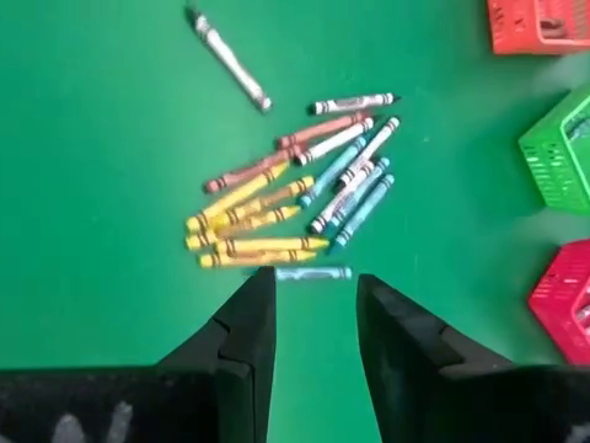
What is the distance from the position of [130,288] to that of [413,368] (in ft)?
0.746

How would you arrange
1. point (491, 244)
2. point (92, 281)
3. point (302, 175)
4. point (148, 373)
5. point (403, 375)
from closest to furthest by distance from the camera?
1. point (148, 373)
2. point (403, 375)
3. point (92, 281)
4. point (302, 175)
5. point (491, 244)

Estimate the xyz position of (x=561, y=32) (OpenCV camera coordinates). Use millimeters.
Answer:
(289, -205, 440)

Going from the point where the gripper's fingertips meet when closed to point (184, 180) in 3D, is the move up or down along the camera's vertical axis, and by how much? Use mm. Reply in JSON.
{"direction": "up", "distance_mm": 48}

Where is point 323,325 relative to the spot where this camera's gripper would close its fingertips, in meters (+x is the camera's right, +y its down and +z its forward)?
(0.016, 0.064, 0.207)

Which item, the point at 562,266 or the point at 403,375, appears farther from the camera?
the point at 562,266

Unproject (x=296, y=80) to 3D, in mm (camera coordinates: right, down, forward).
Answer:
(1, -114, 322)

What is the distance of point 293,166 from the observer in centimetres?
31.3

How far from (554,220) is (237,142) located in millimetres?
376

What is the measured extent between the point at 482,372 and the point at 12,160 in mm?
268

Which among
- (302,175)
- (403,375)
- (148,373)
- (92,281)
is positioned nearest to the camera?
(148,373)

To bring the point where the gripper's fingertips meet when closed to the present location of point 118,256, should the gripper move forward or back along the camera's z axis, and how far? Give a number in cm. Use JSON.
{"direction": "forward", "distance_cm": 14.4}

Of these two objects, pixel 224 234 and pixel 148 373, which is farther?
pixel 224 234

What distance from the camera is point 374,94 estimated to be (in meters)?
0.357

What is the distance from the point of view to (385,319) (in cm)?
8.0

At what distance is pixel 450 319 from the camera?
0.376 metres

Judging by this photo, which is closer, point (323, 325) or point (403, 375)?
point (403, 375)

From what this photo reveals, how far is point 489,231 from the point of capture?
0.412 meters

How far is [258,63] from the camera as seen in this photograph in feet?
1.005

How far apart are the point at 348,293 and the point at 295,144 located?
128 millimetres

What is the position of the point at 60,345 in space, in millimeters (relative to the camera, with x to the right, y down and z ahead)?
(-143, 75, 236)

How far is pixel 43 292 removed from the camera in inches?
9.20

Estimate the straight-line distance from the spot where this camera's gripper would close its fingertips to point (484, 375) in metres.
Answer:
0.059

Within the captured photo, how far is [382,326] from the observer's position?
82 mm

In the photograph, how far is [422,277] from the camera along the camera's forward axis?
0.366m

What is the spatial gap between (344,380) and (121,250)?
0.655 feet

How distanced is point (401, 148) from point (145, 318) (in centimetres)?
25.9
